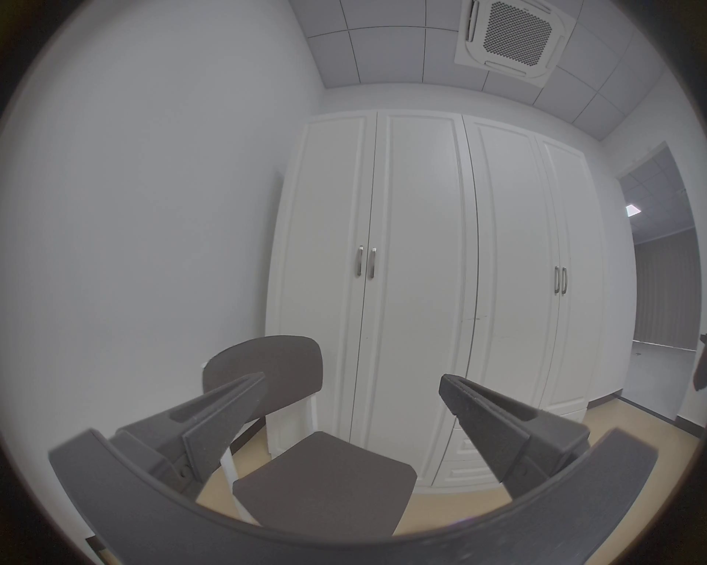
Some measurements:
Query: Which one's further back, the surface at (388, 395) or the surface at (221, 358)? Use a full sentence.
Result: Comparing the surface at (221, 358) and the surface at (388, 395), the more distant object is the surface at (388, 395).
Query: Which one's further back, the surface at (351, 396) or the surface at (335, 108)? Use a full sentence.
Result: Comparing the surface at (335, 108) and the surface at (351, 396), the more distant object is the surface at (335, 108).
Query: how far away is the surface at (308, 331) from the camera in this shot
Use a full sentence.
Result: From the lens, the surface at (308, 331) is about 27.5 inches away.
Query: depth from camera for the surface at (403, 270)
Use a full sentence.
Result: The depth of the surface at (403, 270) is 25.4 inches.
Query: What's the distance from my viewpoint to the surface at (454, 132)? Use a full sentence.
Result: The image puts the surface at (454, 132) at a depth of 24.7 inches.
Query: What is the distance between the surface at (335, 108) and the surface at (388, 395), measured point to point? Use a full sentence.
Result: A string stretched from the surface at (335, 108) to the surface at (388, 395) would measure 84.7 inches.
